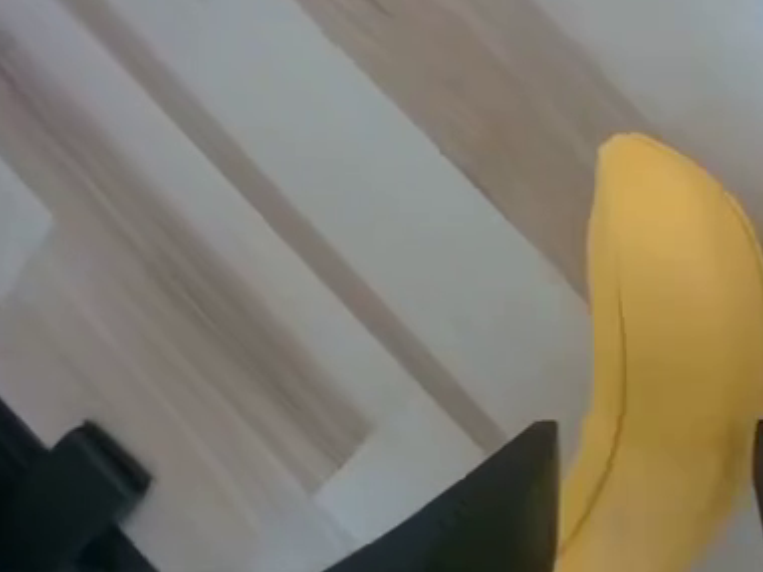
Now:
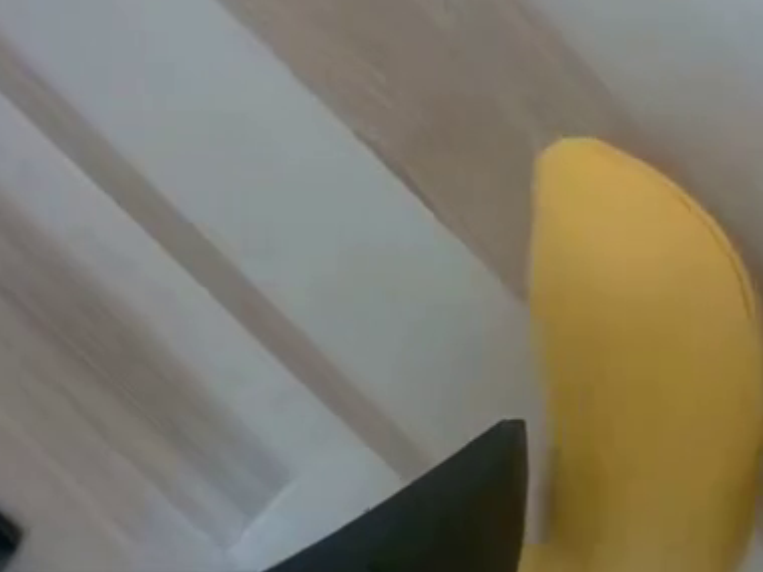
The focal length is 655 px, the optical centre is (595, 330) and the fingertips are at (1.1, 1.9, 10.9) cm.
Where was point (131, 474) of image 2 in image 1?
[238, 425]
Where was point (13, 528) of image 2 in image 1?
[144, 474]
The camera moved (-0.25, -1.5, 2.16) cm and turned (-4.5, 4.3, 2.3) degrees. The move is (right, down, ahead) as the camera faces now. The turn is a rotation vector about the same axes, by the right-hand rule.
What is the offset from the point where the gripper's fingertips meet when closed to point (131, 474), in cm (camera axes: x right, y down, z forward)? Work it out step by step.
Same point in image 1: (238, 425)
Lens distortion: small
Without the rotation = (238, 425) rotated by (4.5, -4.3, -2.3) degrees = (178, 392)
Shift in y = 392 - 474 = -82 px
Pixels from centre = 392 - 330 = 62 px
Depth = (focal length * move down - pixels from centre * move ahead) / shift = (655 * (-1.5) - 62 * 2.16) / (-82) = (-982.5 - 133.92) / (-82) = -1116.42 / (-82) = 13.6 cm
Right of the camera = (x - centre x) * depth / focal length = (131 - 595) * 13.6 / 655 = -9.6 cm
Down from the camera = (y - centre y) * depth / focal length = (474 - 330) * 13.6 / 655 = 3.0 cm
From the fingertips = (right, down, depth) - fingertips = (-9.6, 3.0, 13.6) - (1.1, 1.9, 10.9) = (-10.7, 1.1, 2.7) cm
Would the fingertips close on that exact spot? no
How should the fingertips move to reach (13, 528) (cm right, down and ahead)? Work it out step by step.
Same point in image 1: (144, 474)
Lens distortion: small
Without the rotation = (144, 474) rotated by (4.5, -4.3, -2.3) degrees = (81, 447)
Shift in y = 447 - 528 = -81 px
Pixels from centre = 447 - 330 = 117 px
Depth = (focal length * move down - pixels from centre * move ahead) / shift = (655 * (-1.5) - 117 * 2.16) / (-81) = (-982.5 - 252.72) / (-81) = -1235.22 / (-81) = 15.2 cm
Right of the camera ≈ -13.7 cm
Down from the camera ≈ 4.7 cm
From the fingertips = (right, down, depth) - fingertips = (-13.7, 4.7, 15.2) - (1.1, 1.9, 10.9) = (-14.8, 2.8, 4.3) cm
Would the fingertips close on that exact spot? no
